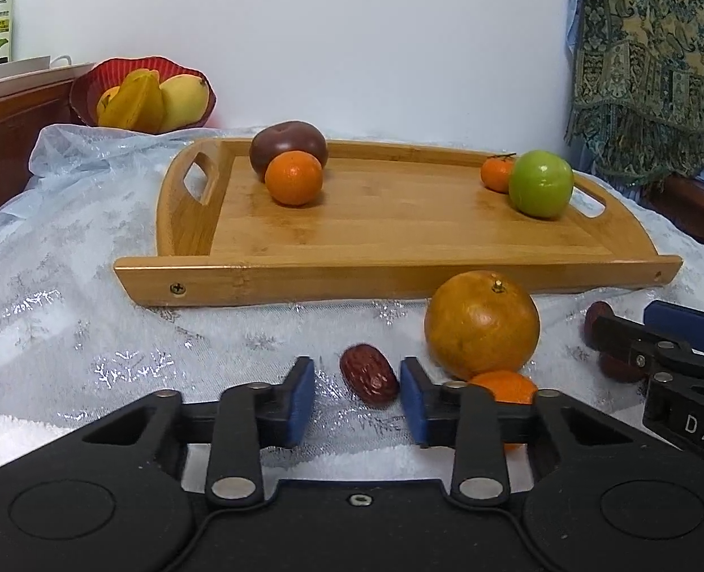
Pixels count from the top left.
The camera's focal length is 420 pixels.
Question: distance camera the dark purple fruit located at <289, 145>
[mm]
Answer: around 321 mm

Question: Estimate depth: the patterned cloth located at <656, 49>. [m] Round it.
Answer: around 0.61 m

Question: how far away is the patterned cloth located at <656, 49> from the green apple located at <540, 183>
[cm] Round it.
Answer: around 70 cm

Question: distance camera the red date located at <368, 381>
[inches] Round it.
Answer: around 7 in

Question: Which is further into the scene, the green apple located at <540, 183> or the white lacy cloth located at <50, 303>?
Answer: the green apple

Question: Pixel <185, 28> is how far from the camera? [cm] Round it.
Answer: around 59 cm

